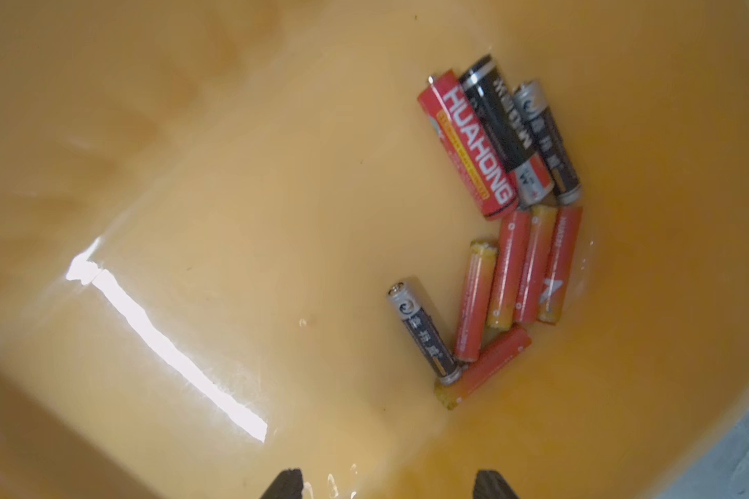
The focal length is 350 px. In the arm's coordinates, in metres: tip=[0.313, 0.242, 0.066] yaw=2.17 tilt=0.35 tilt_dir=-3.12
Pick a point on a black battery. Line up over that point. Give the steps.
Black battery: pixel (418, 321)
Where the gripper would land: (366, 396)
Offset right in the image ≈ 0.019 m
Offset up in the image ≈ 0.030 m
Image right, in the arm's axes = (cos(yaw), sin(yaw)) = (cos(2.17), sin(2.17)) = (-0.564, 0.826)
Image up, in the arm's axes = (-sin(yaw), cos(yaw)) = (-0.826, -0.564)
Move = offset right * image right + offset up * image up = 0.019 * (-0.564, 0.826) + 0.030 * (-0.826, -0.564) = (-0.035, -0.001) m
New position = tip + move = (0.313, 0.242) + (-0.035, -0.001) = (0.278, 0.241) m
Distance to move = sqrt((-0.035)^2 + (-0.001)^2) = 0.035 m
Lined up before the move (within 0.02 m)? 0.035 >= 0.02, so no
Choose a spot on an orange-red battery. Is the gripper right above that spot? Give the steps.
Orange-red battery: pixel (483, 254)
Where the gripper would land: (366, 396)
Offset right in the image ≈ 0.044 m
Offset up in the image ≈ 0.055 m
Image right, in the arm's axes = (cos(yaw), sin(yaw)) = (cos(2.17), sin(2.17)) = (-0.564, 0.826)
Image up, in the arm's axes = (-sin(yaw), cos(yaw)) = (-0.826, -0.564)
Move = offset right * image right + offset up * image up = 0.044 * (-0.564, 0.826) + 0.055 * (-0.826, -0.564) = (-0.070, 0.005) m
New position = tip + move = (0.313, 0.242) + (-0.070, 0.005) = (0.243, 0.247) m
Distance to move = sqrt((-0.070)^2 + 0.005^2) = 0.070 m
Lined up (within 0.02 m)? 0.070 >= 0.02, so no
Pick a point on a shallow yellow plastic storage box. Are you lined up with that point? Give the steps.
Shallow yellow plastic storage box: pixel (183, 182)
Where the gripper would land: (366, 396)
Offset right in the image ≈ -0.062 m
Offset up in the image ≈ 0.078 m
Image right, in the arm's axes = (cos(yaw), sin(yaw)) = (cos(2.17), sin(2.17)) = (-0.564, 0.826)
Image up, in the arm's axes = (-sin(yaw), cos(yaw)) = (-0.826, -0.564)
Move = offset right * image right + offset up * image up = -0.062 * (-0.564, 0.826) + 0.078 * (-0.826, -0.564) = (-0.029, -0.095) m
New position = tip + move = (0.313, 0.242) + (-0.029, -0.095) = (0.284, 0.147) m
Distance to move = sqrt((-0.029)^2 + (-0.095)^2) = 0.099 m
Lined up (within 0.02 m)? 0.099 >= 0.02, so no
